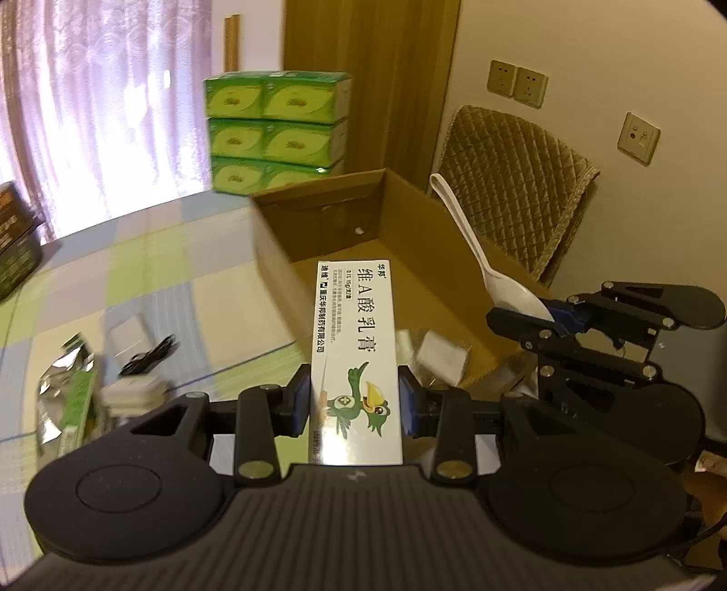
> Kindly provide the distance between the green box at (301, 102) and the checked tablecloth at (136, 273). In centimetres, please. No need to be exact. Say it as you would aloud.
thirty-nine centimetres
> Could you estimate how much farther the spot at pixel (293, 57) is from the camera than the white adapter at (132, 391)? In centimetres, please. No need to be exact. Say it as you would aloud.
thirty-one centimetres
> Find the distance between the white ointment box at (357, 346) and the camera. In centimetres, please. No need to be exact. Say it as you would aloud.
fifteen centimetres
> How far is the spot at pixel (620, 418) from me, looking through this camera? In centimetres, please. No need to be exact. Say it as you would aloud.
nine centimetres
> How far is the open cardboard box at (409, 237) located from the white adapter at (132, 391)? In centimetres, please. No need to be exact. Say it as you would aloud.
forty-one centimetres
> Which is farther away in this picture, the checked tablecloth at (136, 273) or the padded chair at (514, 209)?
the padded chair
